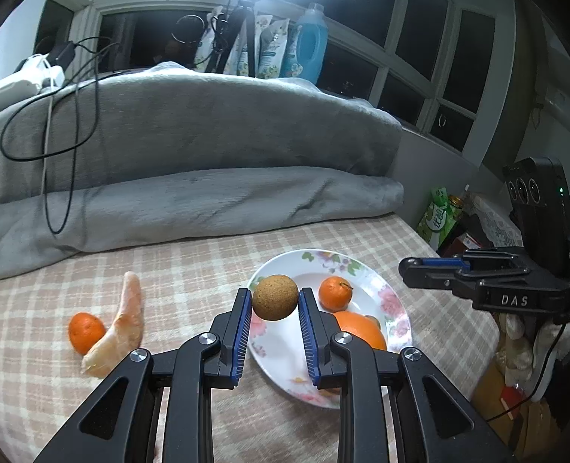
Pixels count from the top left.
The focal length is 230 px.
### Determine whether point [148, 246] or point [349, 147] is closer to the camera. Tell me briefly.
Should be point [148, 246].

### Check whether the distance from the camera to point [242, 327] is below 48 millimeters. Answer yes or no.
No

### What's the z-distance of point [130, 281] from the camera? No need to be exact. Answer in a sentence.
Point [130, 281] sits about 170 millimeters away.

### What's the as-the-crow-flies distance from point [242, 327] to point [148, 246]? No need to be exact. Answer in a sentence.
It comes to 223 millimeters.

